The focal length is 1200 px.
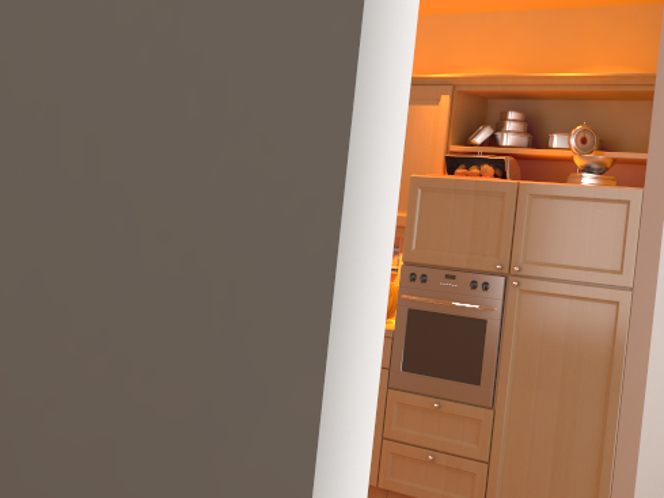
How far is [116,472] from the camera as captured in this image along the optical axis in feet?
5.10

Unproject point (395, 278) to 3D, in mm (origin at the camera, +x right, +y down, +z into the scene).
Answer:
(343, 160, 6462)

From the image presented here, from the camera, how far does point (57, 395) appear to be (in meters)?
1.64

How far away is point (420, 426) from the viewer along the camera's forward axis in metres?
5.59

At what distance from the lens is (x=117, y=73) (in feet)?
5.25

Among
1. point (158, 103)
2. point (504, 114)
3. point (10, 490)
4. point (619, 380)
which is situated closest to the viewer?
point (158, 103)

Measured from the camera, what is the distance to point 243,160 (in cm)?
144

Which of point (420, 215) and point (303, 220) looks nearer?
point (303, 220)

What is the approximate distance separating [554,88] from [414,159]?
0.82 metres

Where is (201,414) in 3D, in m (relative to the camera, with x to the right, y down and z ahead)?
(-0.16, 0.20, 1.46)

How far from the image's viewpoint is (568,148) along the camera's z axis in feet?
18.4

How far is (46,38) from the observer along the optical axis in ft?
5.59

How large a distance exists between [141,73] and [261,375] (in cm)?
44

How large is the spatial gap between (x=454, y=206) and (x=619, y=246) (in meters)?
0.85

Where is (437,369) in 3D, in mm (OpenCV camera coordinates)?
(487, 555, 5537)

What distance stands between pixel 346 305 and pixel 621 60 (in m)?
4.64

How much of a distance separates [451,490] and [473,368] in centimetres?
57

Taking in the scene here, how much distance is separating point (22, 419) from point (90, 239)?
285 millimetres

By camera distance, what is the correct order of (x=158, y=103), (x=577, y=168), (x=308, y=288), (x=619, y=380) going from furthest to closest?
(x=577, y=168)
(x=619, y=380)
(x=158, y=103)
(x=308, y=288)

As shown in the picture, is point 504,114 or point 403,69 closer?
point 403,69

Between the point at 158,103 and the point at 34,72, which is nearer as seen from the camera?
the point at 158,103

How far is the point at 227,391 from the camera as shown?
143cm

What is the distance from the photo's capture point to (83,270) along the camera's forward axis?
5.32ft
